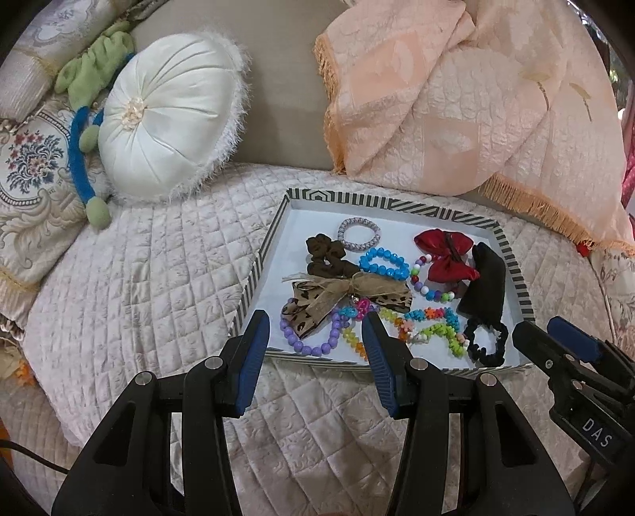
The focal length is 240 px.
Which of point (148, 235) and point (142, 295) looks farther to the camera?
point (148, 235)

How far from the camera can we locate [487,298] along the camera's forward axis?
0.222 meters

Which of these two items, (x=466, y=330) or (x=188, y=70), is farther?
(x=188, y=70)

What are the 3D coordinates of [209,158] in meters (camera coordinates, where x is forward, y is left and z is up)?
(0.357, 0.175, 0.171)

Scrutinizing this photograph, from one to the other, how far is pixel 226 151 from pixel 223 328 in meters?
0.283

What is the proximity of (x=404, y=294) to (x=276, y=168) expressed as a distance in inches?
14.44

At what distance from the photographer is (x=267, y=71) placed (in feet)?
1.184

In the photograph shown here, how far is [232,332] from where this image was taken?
0.203 metres

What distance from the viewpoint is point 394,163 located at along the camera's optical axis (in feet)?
1.274

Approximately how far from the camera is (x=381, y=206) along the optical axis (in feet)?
1.082

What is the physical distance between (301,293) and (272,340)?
0.058 meters

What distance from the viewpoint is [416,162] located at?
1.213 ft

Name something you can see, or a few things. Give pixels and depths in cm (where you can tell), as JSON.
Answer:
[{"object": "peach fringed blanket", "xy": [476, 99], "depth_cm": 26.7}, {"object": "blue bead bracelet", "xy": [383, 264]}, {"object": "black scrunchie", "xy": [488, 341], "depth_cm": 21.6}, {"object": "brown scrunchie", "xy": [327, 254], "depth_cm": 26.9}, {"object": "red bow", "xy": [446, 258], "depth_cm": 26.0}, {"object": "purple bead bracelet", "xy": [313, 341]}]

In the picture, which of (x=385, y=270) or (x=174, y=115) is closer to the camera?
(x=385, y=270)

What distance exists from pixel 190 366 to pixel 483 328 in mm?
324

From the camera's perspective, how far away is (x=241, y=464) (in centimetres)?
14.9

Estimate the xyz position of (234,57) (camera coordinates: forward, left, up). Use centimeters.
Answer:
(31.2, 14.5, 36.6)

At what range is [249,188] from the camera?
1.346ft
